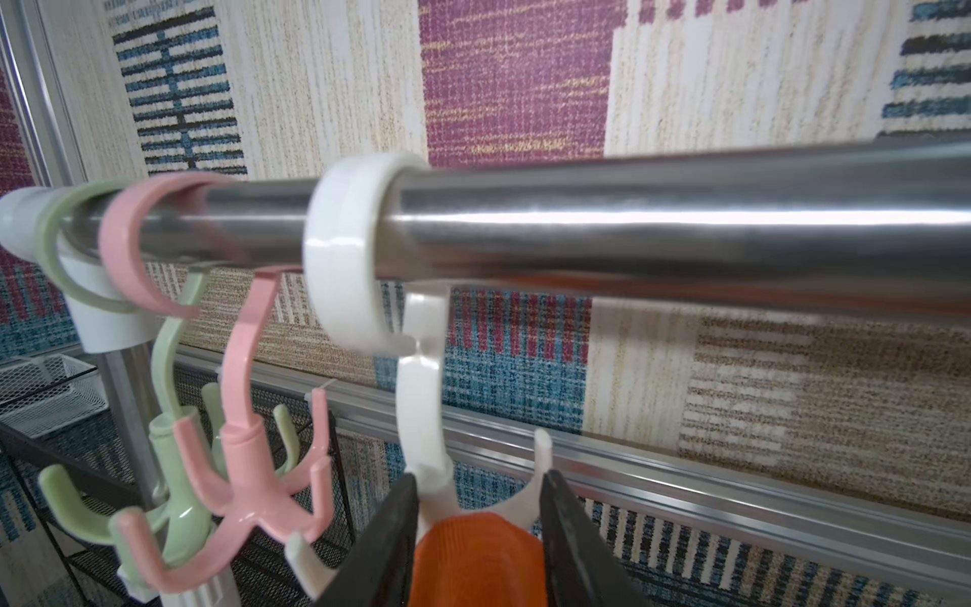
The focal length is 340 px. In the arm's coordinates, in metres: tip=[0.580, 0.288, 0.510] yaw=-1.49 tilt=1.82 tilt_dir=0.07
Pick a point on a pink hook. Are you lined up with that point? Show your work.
Pink hook: at (251, 500)
Where the gripper would land, going straight down: (482, 504)
Gap right in the picture ≈ -0.082 m
Gap up in the picture ≈ 0.021 m
Picture right, in the arm's axes = (cos(yaw), sin(yaw)) = (cos(-1.49), sin(-1.49)) = (0.081, -0.997)
Picture up, in the arm's axes = (-sin(yaw), cos(yaw)) = (0.997, 0.081)
Move = gap right · picture right + gap up · picture up = -0.082 · (0.081, -0.997) + 0.021 · (0.997, 0.081) = (0.014, 0.083) m
Target = tip + move = (0.580, 0.288) + (0.014, 0.083) = (0.594, 0.371) m
Distance to move = √(0.014² + 0.083²) = 0.084 m
Lined up (within 0.02 m)? 0.084 ≥ 0.02, so no
